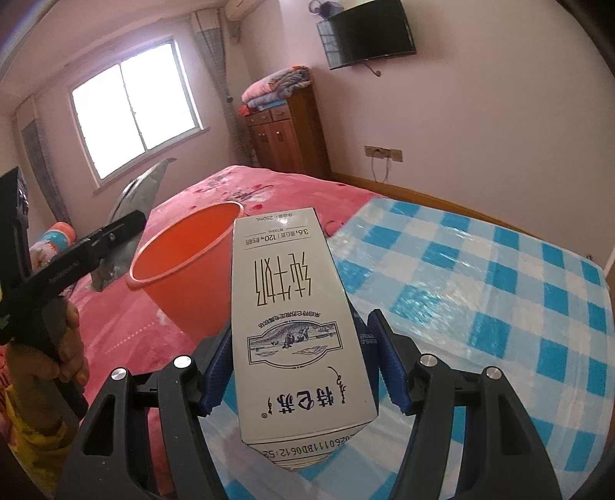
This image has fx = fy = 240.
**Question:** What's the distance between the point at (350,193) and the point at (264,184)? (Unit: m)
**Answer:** roughly 0.479 metres

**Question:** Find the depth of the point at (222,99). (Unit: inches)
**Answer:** About 86.4 inches from the camera.

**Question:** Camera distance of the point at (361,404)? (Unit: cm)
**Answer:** 7.1 centimetres.

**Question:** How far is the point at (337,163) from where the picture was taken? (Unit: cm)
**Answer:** 208.7 centimetres, roughly.

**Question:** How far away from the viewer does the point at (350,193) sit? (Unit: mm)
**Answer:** Depth: 802 millimetres.

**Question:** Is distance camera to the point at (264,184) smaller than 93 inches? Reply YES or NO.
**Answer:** YES

